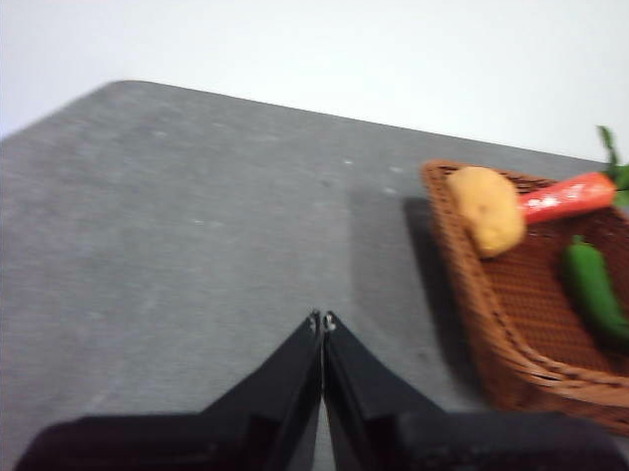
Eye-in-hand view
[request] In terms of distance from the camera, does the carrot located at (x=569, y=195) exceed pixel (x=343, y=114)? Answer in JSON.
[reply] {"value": false}
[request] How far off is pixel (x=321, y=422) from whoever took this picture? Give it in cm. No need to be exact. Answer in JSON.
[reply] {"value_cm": 25}
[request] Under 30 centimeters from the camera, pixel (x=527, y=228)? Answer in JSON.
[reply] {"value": false}
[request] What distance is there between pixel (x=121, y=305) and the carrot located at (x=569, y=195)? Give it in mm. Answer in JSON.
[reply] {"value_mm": 393}
